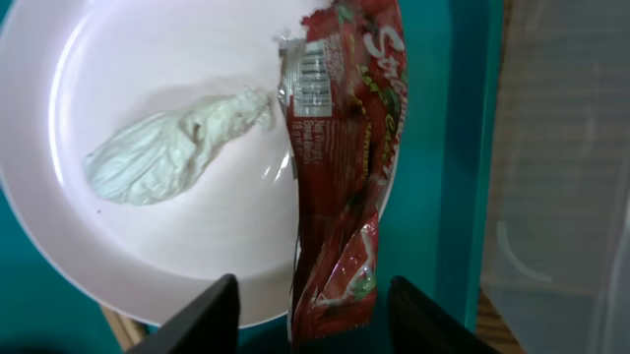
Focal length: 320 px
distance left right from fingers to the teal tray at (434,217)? Measured sideways from the fingers, the position of the teal tray at (434,217) is 6.1 cm right.
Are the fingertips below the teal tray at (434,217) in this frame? Yes.
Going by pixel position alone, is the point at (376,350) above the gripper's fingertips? No.
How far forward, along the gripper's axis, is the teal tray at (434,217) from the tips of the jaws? Along the tool axis, the teal tray at (434,217) sits beyond the tool tip by 6.6 cm.
